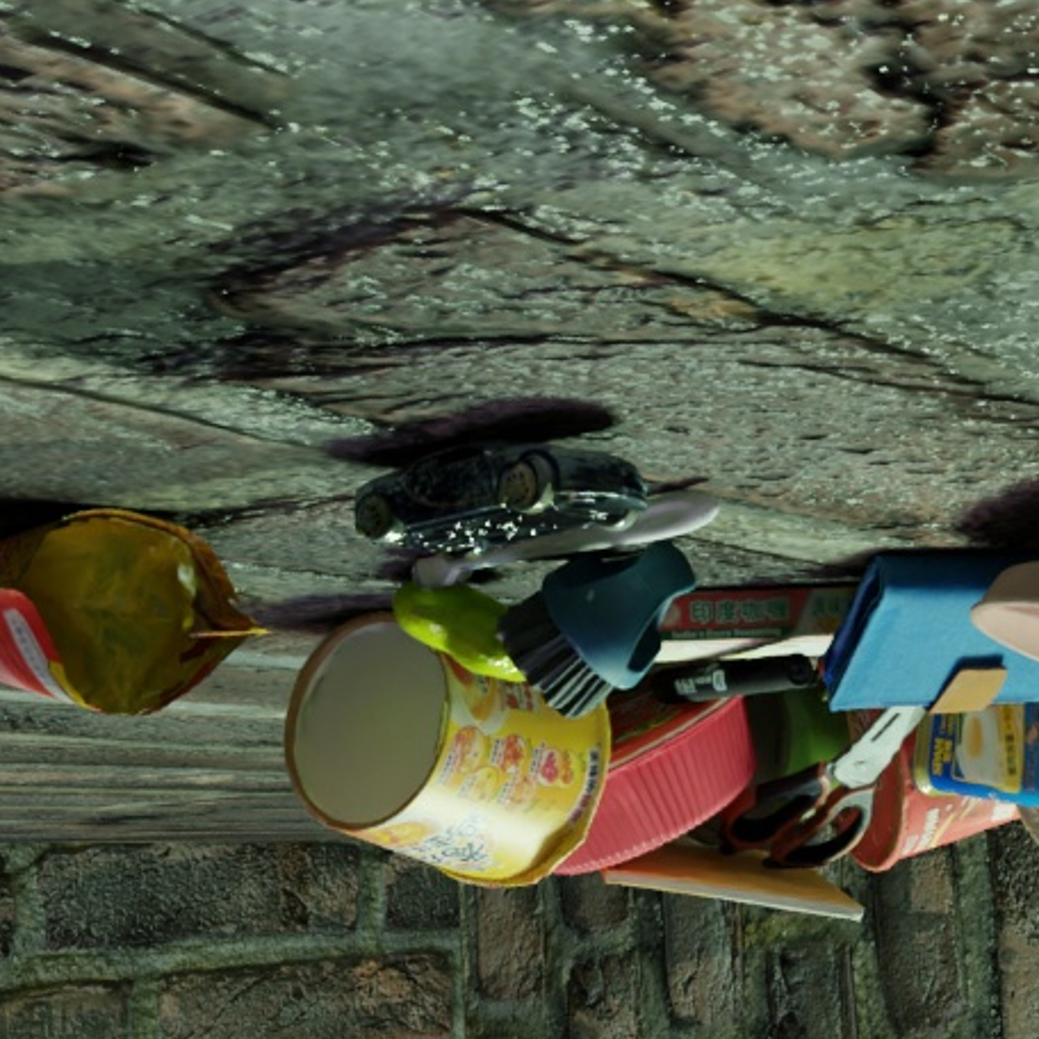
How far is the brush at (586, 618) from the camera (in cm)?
84.2
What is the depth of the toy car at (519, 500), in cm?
67.2
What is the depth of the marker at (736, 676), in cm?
104.9
